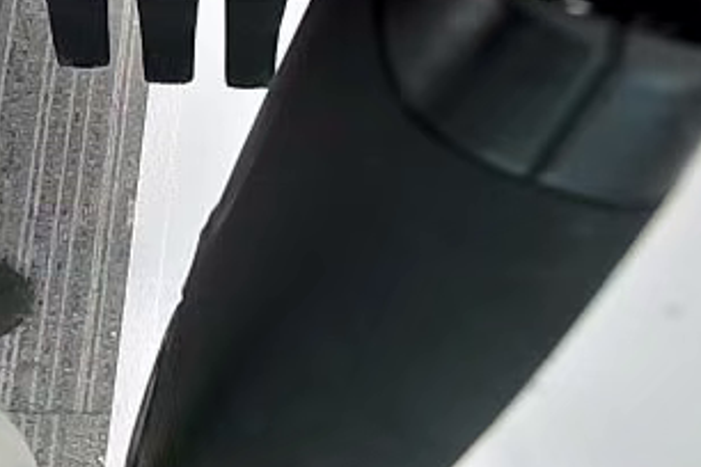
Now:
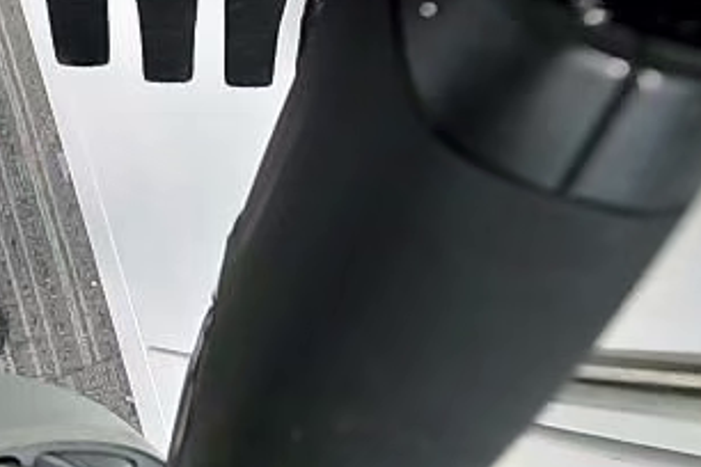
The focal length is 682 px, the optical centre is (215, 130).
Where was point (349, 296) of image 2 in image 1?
on the gripper
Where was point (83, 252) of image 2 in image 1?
[116, 301]
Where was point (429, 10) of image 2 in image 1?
moved
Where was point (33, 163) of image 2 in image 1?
[105, 200]
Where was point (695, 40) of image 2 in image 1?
on the gripper
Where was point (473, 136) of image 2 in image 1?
on the gripper
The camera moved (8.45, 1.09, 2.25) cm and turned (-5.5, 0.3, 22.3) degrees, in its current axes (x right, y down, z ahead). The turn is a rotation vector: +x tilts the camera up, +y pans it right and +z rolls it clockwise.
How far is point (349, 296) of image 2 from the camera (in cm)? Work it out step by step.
Match in image 1: it moves with the camera, so can't triangulate
Depth by eye ≈ 6.0 cm
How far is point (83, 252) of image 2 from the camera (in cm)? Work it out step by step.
Match in image 1: (116, 301)
Lens distortion: small
Corrected for the turn = (116, 301) rotated by (5.5, -0.3, -22.3) degrees = (173, 259)
Shift in x = 173 − 83 = 90 px
Pixels from centre = 173 − 215 = -42 px
Depth = (focal length × move right − pixels from centre × move ahead) ÷ shift = (682 × 8.45 − (-42) × 2.25) ÷ 90 = (5762.9 − (-94.5)) ÷ 90 = 5857.4 ÷ 90 = 65.1 cm
